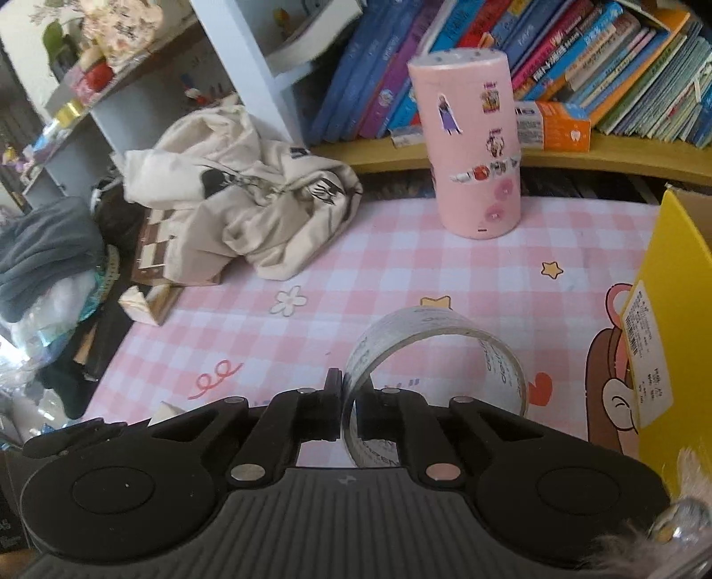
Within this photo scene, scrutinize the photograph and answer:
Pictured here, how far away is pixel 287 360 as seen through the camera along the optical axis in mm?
276

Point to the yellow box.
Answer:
[676, 312]

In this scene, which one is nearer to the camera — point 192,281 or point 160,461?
point 160,461

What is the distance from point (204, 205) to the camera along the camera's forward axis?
1.036ft

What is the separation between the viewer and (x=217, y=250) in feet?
1.127

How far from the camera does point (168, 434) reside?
0.067 m

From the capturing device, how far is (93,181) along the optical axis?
0.735 meters

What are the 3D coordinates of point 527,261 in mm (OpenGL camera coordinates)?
(158, 31, -256)

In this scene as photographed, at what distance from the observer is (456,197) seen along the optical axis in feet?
0.877

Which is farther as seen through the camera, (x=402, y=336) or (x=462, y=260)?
(x=462, y=260)

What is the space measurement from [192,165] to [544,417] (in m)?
0.388

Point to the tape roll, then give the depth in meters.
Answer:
[434, 356], 0.233 meters

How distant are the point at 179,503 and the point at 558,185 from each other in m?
0.415

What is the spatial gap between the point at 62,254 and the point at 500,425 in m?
0.516

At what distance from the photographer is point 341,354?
26.1 cm

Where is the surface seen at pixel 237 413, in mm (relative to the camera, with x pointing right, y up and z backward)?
(-28, -31, -81)

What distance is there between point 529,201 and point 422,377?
221mm

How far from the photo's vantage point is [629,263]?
0.214 meters

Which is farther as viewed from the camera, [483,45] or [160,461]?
[483,45]
